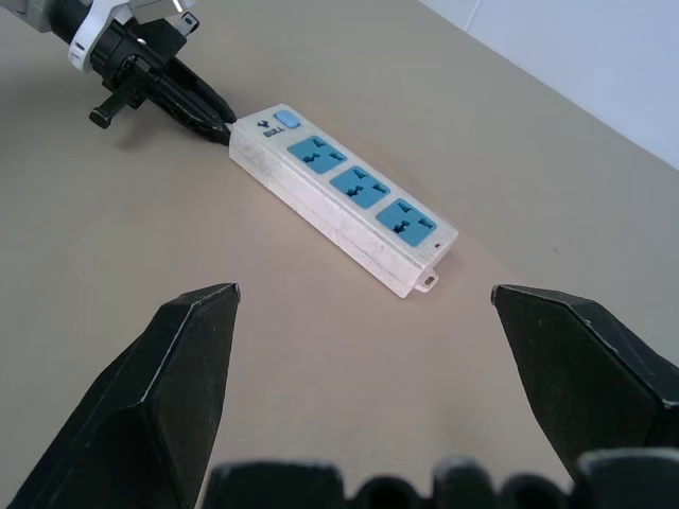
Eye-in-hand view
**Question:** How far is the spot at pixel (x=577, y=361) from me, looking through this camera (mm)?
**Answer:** About 72 millimeters.

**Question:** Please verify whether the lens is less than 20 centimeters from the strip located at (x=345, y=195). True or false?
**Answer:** False.

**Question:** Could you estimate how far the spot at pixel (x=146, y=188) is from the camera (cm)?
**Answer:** About 29.4 centimeters.

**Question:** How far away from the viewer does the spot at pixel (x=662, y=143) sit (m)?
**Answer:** About 0.533 meters.

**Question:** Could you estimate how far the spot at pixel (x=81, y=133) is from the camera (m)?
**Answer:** About 0.309 meters.

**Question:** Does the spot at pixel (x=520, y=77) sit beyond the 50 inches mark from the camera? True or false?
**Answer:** False.

